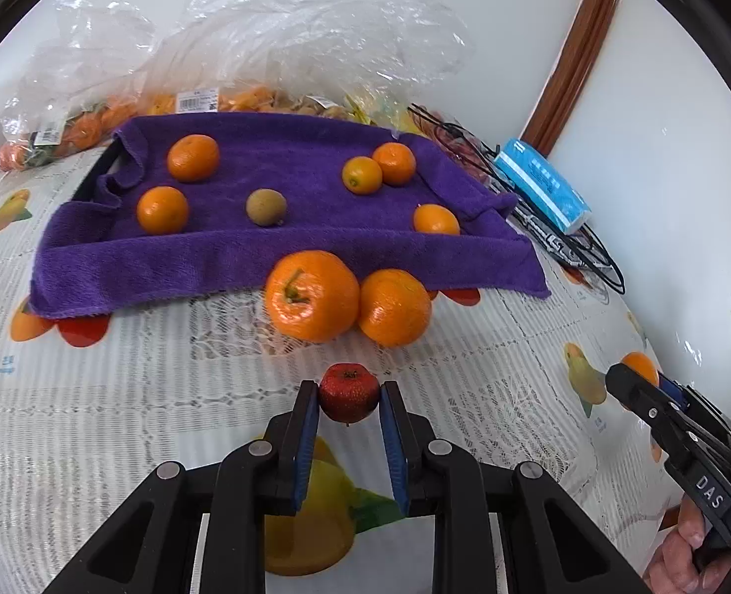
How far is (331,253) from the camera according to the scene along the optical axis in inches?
5.66

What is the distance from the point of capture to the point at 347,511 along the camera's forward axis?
0.327ft

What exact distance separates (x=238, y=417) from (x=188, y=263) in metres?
0.07

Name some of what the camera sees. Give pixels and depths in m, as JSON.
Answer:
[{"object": "purple towel", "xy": [254, 250], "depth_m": 0.137}, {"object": "brownish-green fruit", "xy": [265, 207], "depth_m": 0.178}, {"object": "small red fruit", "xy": [349, 398], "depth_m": 0.105}]

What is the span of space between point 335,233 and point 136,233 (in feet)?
0.42

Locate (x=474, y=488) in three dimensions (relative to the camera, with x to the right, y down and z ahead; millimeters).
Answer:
(27, 45, 58)

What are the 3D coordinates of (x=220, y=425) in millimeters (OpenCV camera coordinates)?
(-60, 53, 109)

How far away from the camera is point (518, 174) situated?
0.39 meters

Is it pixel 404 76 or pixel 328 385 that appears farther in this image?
pixel 404 76

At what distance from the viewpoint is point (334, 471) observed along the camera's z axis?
111mm

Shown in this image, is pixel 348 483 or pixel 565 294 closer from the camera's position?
pixel 348 483

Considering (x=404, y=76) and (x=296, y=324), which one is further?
(x=404, y=76)

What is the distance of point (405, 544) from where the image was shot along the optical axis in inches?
3.73

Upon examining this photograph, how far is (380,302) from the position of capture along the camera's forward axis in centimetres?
14.5

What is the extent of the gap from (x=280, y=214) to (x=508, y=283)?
0.619 ft

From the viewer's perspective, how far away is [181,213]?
0.496 ft

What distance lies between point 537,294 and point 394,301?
0.18m

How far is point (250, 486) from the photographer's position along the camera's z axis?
0.06 metres
